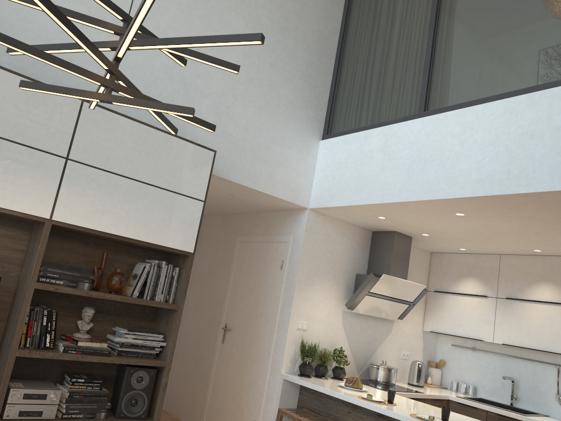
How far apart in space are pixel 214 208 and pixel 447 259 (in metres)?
2.81

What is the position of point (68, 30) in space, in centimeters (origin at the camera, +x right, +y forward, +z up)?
(-62, 141, 52)

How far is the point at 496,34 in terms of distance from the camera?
3.64 meters

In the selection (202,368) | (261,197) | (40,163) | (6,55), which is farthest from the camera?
(202,368)

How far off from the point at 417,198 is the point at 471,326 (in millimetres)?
2332

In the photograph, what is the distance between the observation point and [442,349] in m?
5.87

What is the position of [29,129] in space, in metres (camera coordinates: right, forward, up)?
(-1.49, 2.88, 0.48)

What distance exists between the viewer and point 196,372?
17.9ft

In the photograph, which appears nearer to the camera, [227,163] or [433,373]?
[227,163]

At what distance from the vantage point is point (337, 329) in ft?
16.0

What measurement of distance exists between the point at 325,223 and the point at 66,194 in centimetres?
257

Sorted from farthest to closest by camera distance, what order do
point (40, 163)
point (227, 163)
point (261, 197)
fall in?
point (261, 197) → point (227, 163) → point (40, 163)

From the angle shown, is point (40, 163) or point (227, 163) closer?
point (40, 163)

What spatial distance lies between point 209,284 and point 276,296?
1302 mm

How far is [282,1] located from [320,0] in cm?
53

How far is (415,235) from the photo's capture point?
5.12 m

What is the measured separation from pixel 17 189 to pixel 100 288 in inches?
36.8

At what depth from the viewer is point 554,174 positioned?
9.83ft

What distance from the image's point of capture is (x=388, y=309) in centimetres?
517

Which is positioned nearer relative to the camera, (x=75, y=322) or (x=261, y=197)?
(x=75, y=322)

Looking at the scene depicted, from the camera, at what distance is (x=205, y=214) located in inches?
241

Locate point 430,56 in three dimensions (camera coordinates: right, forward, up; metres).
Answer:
(1.26, 4.06, 1.28)

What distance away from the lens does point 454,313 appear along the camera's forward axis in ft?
18.1
